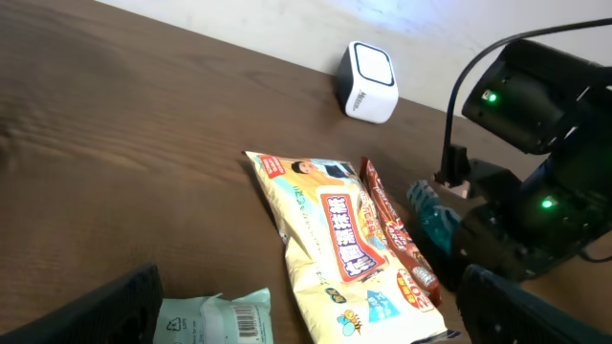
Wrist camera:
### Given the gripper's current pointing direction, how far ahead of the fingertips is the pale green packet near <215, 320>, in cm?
6.2 centimeters

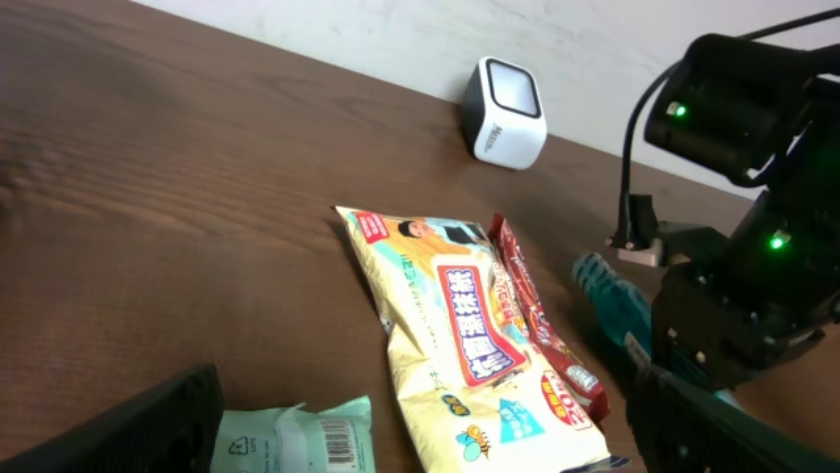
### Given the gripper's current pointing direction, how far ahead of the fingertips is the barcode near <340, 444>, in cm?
6.7 centimeters

